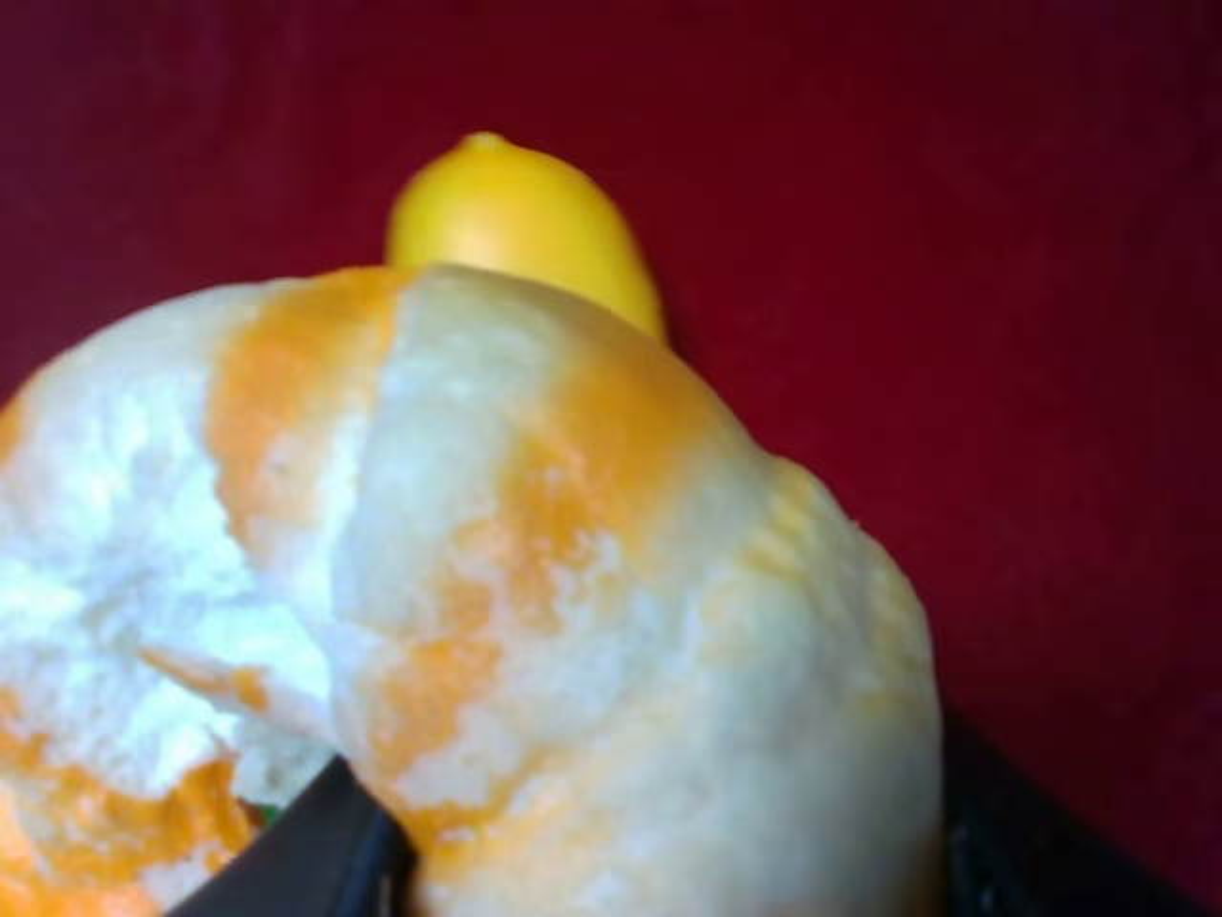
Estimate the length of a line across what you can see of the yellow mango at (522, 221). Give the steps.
Actual span ~ 5.2 cm
Edge pixels: (406, 188), (643, 257)
Apparent span = sqrt((643 - 406)**2 + (257 - 188)**2) = 247 px
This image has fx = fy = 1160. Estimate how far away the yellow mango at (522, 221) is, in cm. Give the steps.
Distance = focal length * actual span / apparent span = 1160 * 5.2 / 247 = 24.4 cm
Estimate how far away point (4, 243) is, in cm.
27.2
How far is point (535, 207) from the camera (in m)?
0.235
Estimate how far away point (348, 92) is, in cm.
26.9
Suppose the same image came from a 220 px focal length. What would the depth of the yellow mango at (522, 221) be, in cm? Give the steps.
Distance = focal length * actual span / apparent span = 220 * 5.2 / 247 = 4.6 cm
